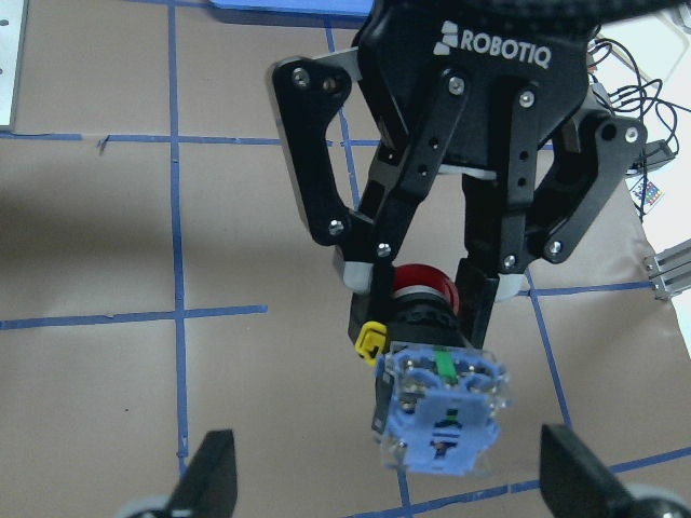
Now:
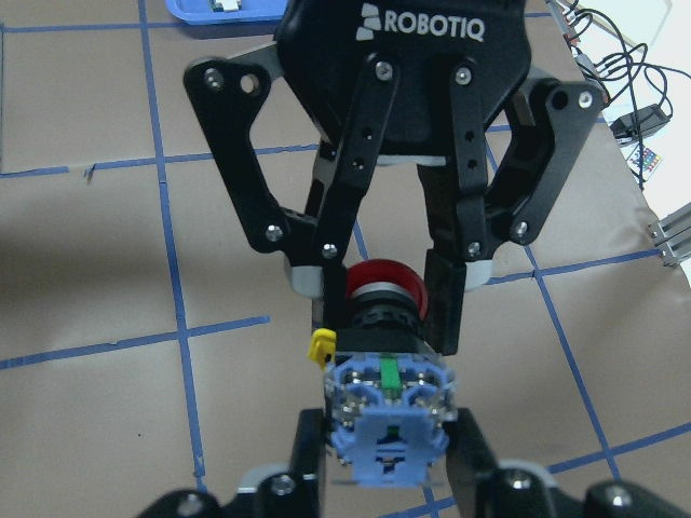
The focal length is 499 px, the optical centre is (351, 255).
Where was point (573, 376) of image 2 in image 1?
[557, 396]
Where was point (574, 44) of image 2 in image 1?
[591, 72]
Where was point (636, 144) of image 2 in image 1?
[640, 176]
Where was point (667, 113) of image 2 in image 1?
[673, 150]
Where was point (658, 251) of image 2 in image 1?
[651, 284]
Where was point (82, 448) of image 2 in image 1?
[68, 417]
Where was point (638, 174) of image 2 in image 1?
[639, 206]
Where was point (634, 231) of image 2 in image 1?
[630, 262]
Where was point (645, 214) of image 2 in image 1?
[642, 246]
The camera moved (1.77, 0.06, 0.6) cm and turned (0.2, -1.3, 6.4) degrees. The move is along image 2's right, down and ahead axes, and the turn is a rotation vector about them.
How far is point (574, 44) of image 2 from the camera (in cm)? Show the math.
Same point in image 1: (591, 72)
Lens distortion: small
Corrected for the turn = (591, 72) rotated by (-0.2, 1.3, -6.4) degrees = (583, 46)
Parallax in x = 583 - 574 = 9 px, too small to triangulate
Estimated depth ≈ 90.0 cm
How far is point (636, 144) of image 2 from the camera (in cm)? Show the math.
Same point in image 1: (640, 176)
Lens distortion: small
Corrected for the turn = (640, 176) rotated by (-0.2, 1.3, -6.4) degrees = (644, 144)
Parallax in x = 644 - 636 = 8 px, too small to triangulate
Estimated depth ≈ 84.9 cm
